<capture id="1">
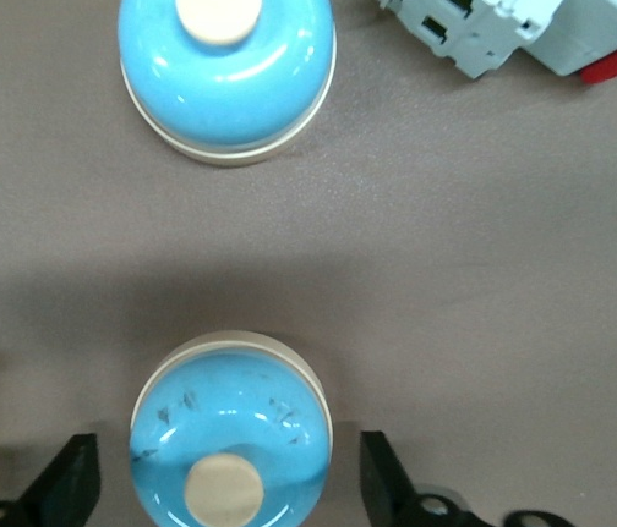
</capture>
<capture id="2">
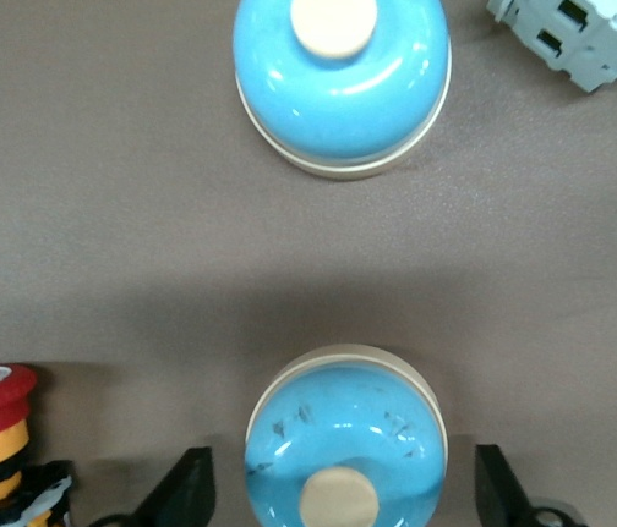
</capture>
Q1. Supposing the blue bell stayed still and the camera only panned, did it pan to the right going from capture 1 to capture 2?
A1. No.

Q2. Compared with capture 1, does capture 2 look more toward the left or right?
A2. Left.

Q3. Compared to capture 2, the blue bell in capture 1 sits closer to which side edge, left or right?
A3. Left.

